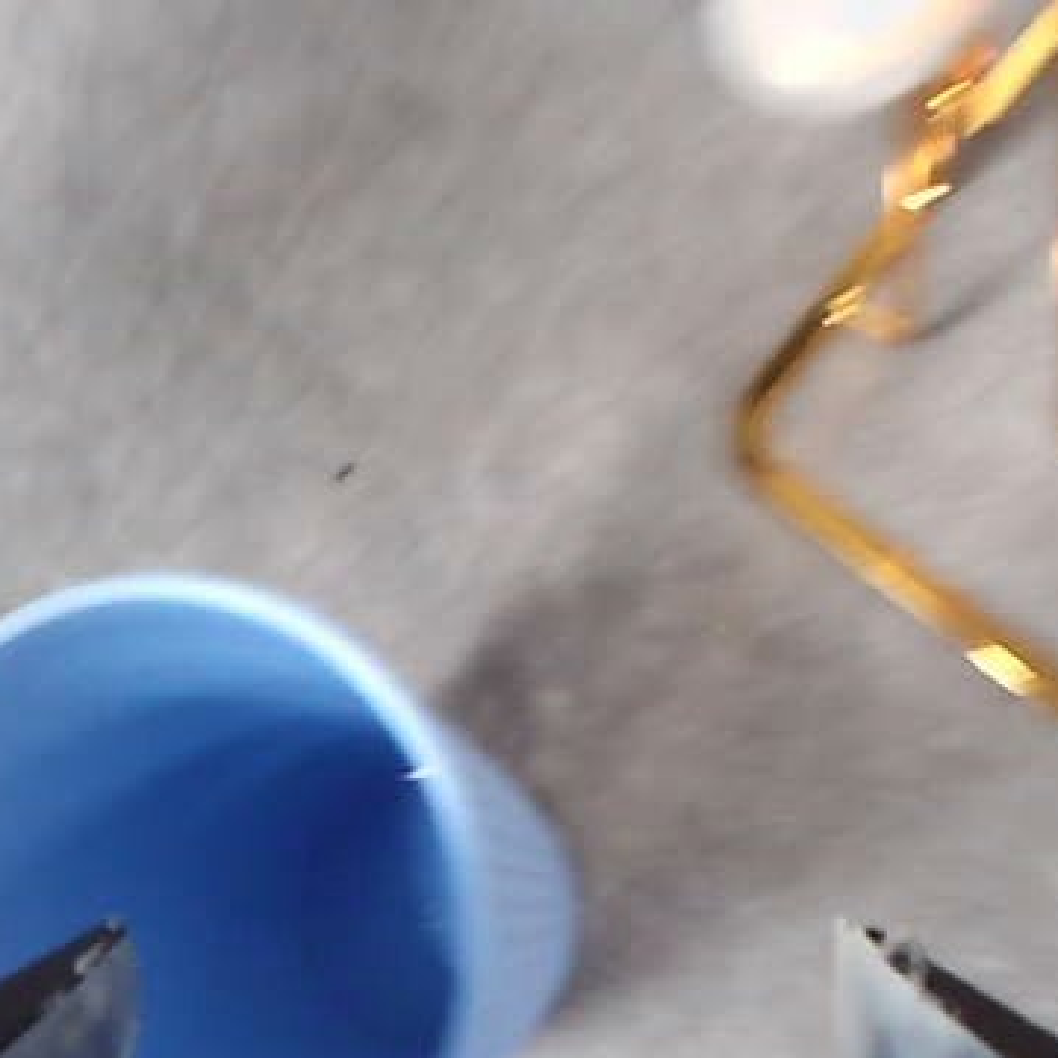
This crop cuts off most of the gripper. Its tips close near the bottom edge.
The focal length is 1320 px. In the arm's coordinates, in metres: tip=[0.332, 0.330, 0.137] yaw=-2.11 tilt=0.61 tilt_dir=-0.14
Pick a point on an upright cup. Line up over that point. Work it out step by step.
Upright cup: at (181, 944)
Going straight down, the gripper lands at: (684, 991)
Offset right in the image ~ -0.076 m
Offset up in the image ~ 0.006 m
Image right, in the arm's axes = (cos(yaw), sin(yaw)) = (cos(-2.11), sin(-2.11)) = (-0.513, -0.858)
Image up, in the arm's axes = (-sin(yaw), cos(yaw)) = (0.858, -0.513)
Move = offset right * image right + offset up * image up = -0.076 * (-0.513, -0.858) + 0.006 * (0.858, -0.513) = (0.044, 0.062) m
Target = tip + move = (0.332, 0.330) + (0.044, 0.062) = (0.376, 0.392) m
Distance to move = sqrt(0.044**2 + 0.062**2) = 0.076 m
Lined up to begin with (within 0.02 m)? 0.076 >= 0.02, so no
